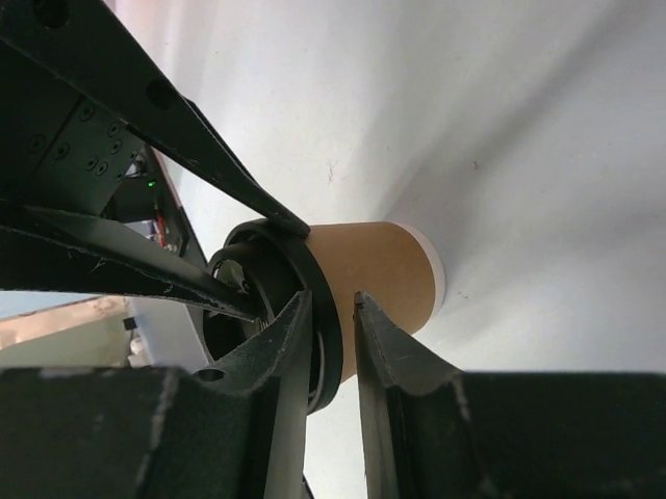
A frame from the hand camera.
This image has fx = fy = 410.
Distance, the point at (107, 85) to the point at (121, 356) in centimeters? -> 103.8 cm
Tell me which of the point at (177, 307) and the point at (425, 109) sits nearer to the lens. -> the point at (425, 109)
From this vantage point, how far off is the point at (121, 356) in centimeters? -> 98.3 cm
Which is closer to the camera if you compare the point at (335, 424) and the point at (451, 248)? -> the point at (451, 248)
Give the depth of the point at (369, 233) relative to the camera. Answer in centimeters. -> 19.5 cm
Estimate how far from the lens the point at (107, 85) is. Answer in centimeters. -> 10.5 cm
